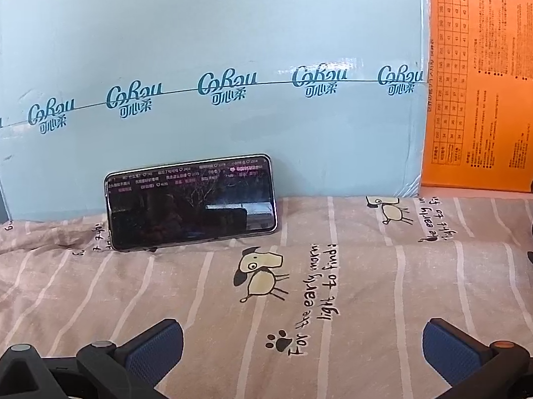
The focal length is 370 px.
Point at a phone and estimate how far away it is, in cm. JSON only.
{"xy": [198, 201], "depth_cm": 33.5}
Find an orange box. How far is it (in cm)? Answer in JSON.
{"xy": [492, 28], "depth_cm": 36.1}
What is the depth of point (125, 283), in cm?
25.4
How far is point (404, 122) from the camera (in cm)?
37.2
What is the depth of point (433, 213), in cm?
37.2
